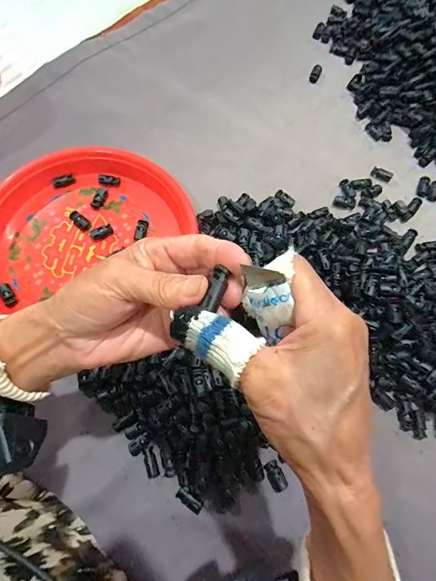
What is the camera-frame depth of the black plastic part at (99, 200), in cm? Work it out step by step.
Edge pixels: (104, 188), (94, 209)
Physical size parallel to the image plane ≈ 2.9 cm
Size in pixels = sqrt((104 - 94)^2 + (209 - 188)^2) = 23 px
Focal length ≈ 350 px
Depth = focal length * physical size / size in pixels = 350 * 2.9 / 23 = 44.1 cm
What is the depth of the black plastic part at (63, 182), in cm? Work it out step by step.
Edge pixels: (52, 184), (75, 178)
Physical size parallel to the image plane ≈ 3.1 cm
Size in pixels = sqrt((75 - 52)^2 + (184 - 178)^2) = 24 px
Depth = focal length * physical size / size in pixels = 350 * 3.1 / 24 = 45.2 cm
